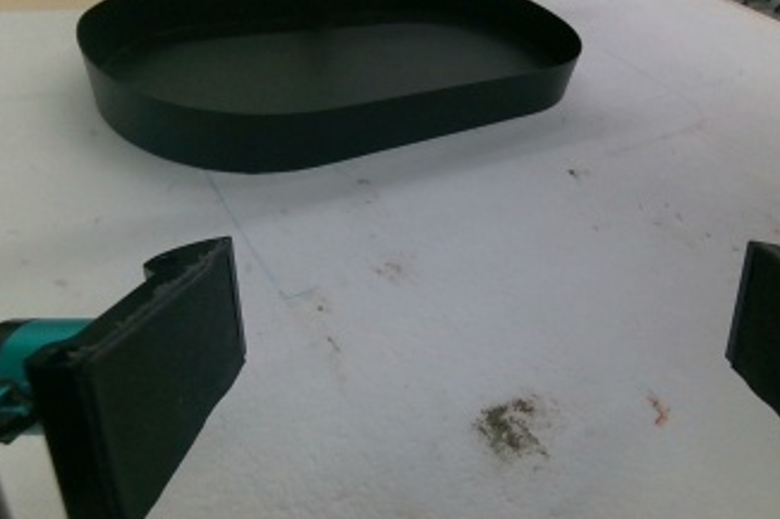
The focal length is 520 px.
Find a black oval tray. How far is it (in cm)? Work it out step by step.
Location: (266, 72)
Edge pixels: (90, 77), (573, 65)
Span in the image = √((573 - 90)² + (77 - 65)²) = 483 px
Real span ≈ 25.9 cm
Depth = focal length × real span / span in the image = 520 × 25.9 / 483 = 27.9 cm
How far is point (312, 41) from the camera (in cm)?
34.1
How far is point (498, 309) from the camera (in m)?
0.205
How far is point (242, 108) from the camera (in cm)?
27.3
